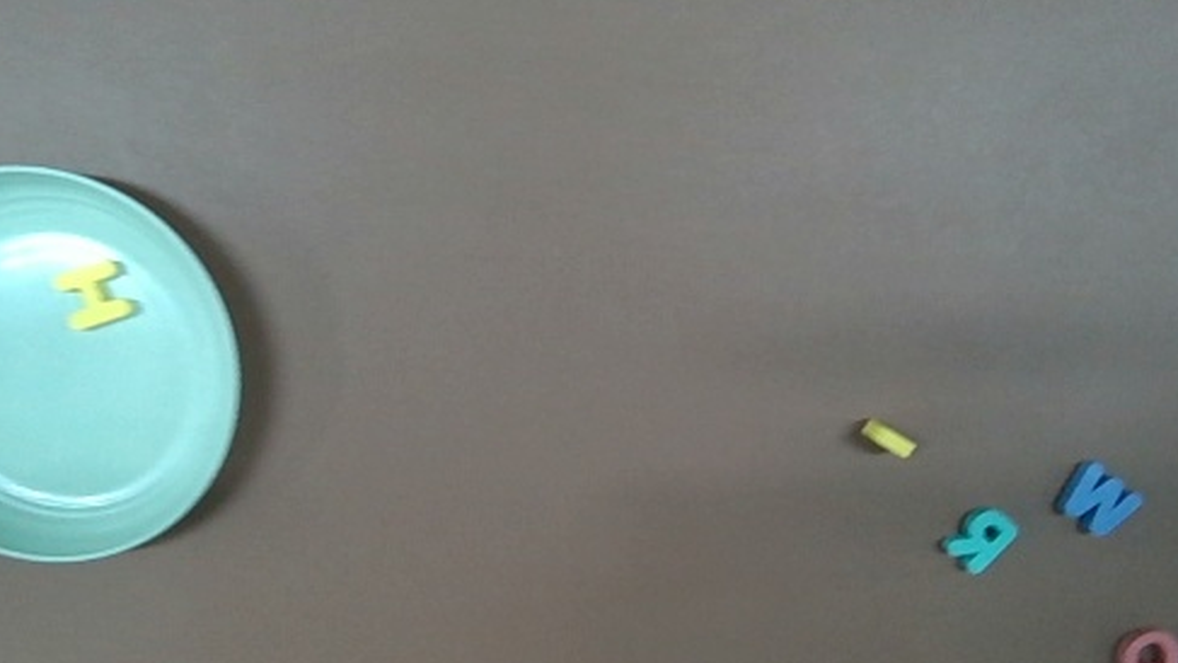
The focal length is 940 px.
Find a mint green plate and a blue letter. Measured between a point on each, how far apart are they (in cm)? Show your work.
Mint green plate: at (44, 439), depth ≈ 48.9 cm
Blue letter: at (1099, 499), depth ≈ 50.8 cm
Difference in the image plane ≈ 56.6 cm
Depth difference = 50.8 − 48.9 = 1.9 cm
Straight-line distance = √(difference in the image plane² + depth difference²) = √(56.6² + 1.9²) = 56.6 cm
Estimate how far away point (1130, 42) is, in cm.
46.5
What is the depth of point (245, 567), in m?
0.512
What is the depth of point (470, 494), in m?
0.506
